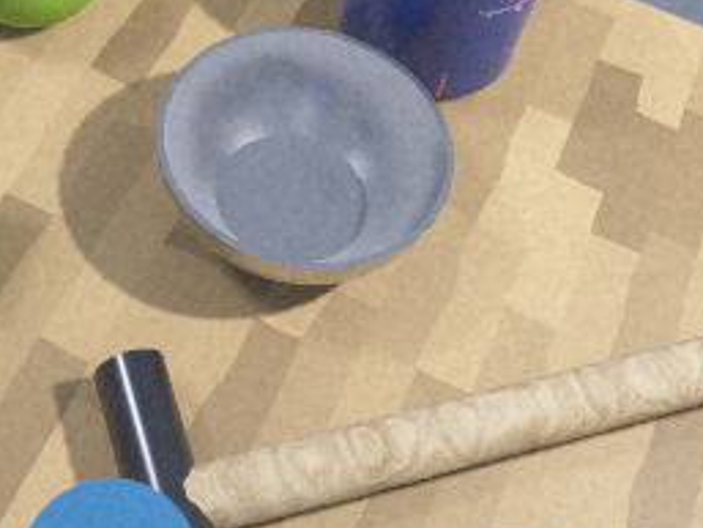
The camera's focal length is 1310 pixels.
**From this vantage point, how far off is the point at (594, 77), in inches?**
around 24.4 in

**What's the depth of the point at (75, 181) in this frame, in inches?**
around 21.1 in

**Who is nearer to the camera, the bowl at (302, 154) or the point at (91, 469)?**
the point at (91, 469)

